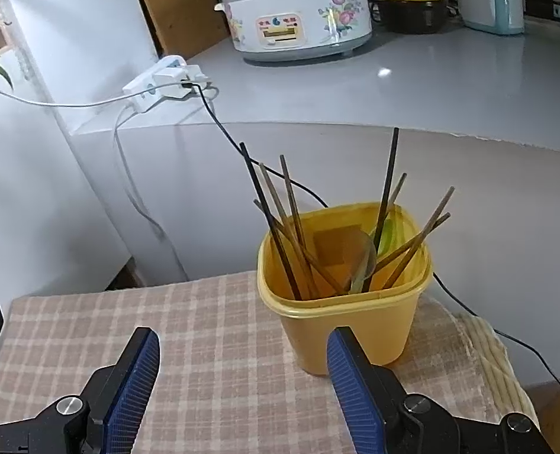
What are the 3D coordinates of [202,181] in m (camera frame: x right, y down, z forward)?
(-0.114, -0.068, 0.525)

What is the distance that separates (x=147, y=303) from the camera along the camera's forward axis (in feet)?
1.56

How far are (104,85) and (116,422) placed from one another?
705 mm

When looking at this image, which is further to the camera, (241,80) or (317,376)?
(241,80)

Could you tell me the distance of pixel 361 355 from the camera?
0.10 m

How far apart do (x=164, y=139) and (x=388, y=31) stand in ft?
1.80

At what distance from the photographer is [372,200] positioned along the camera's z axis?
0.43 metres

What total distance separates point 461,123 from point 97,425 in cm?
39.6

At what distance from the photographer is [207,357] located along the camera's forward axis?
0.40m

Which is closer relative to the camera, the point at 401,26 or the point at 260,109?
the point at 260,109

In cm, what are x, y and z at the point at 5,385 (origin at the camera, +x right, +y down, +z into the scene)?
(-40.1, 23.4, 38.5)

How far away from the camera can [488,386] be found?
0.30 meters

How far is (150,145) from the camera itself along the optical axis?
0.51m

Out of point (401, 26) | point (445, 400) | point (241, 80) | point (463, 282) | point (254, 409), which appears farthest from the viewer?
point (401, 26)

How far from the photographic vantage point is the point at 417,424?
0.07m

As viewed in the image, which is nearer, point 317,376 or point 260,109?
point 317,376

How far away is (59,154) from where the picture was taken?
0.56 m

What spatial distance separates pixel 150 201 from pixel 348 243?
1.258ft

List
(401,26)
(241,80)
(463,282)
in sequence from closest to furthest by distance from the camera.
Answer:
(463,282)
(241,80)
(401,26)

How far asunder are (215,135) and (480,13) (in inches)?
26.20

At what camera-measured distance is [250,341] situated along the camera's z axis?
41.0 cm

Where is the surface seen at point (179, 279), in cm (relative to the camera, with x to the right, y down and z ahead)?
(-21.4, 11.3, 75.3)

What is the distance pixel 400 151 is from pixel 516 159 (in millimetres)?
130
